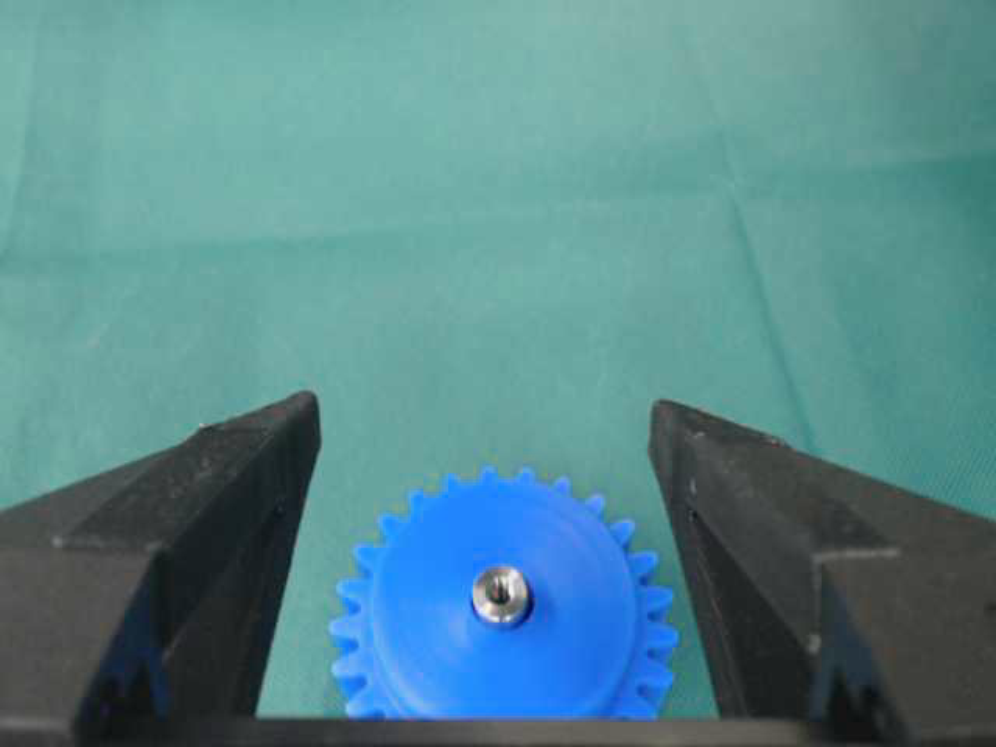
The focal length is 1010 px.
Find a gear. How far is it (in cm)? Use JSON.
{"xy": [500, 606], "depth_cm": 21.5}
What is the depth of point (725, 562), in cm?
12.9
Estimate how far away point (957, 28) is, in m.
0.38
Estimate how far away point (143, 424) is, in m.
0.30
